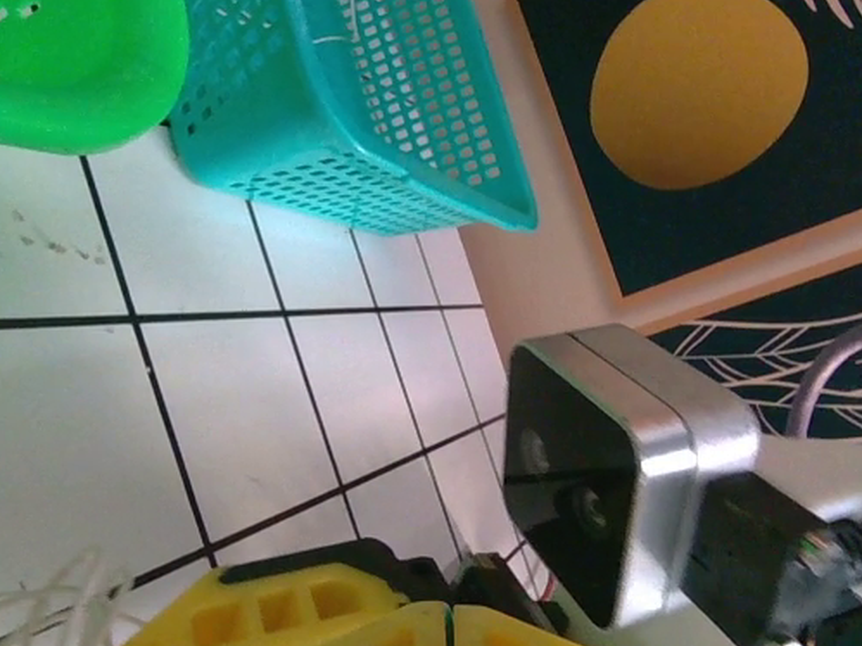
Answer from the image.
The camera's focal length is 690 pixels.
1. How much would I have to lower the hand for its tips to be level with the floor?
approximately 170 millimeters
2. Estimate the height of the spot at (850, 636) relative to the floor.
approximately 216 millimeters
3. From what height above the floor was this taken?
approximately 222 millimeters
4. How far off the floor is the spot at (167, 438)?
approximately 0 millimeters
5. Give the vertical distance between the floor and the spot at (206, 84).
approximately 39 millimeters
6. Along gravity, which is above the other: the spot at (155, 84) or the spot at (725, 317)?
the spot at (725, 317)
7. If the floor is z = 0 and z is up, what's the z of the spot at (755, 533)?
approximately 211 millimeters
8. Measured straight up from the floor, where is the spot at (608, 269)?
approximately 104 millimeters
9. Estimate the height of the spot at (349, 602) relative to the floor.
approximately 130 millimeters
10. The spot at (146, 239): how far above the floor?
approximately 0 millimeters
